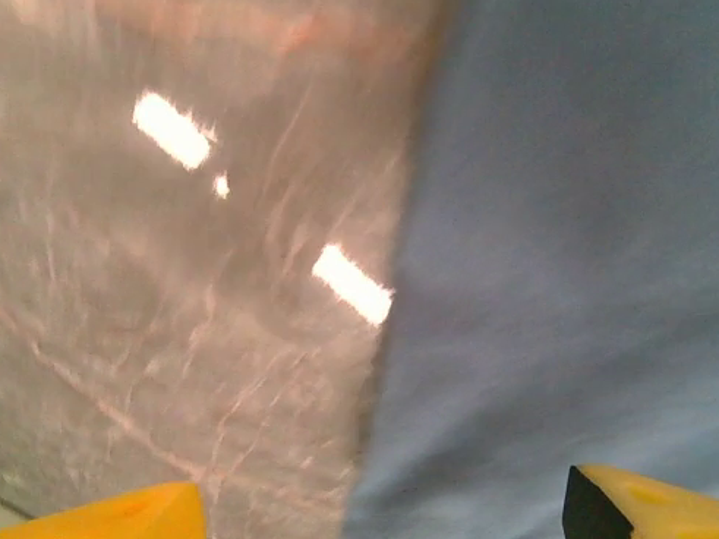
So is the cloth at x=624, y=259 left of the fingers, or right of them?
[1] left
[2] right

2

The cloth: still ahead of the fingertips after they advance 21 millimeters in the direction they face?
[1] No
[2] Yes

2

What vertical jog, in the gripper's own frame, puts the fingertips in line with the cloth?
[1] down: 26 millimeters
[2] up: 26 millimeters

2

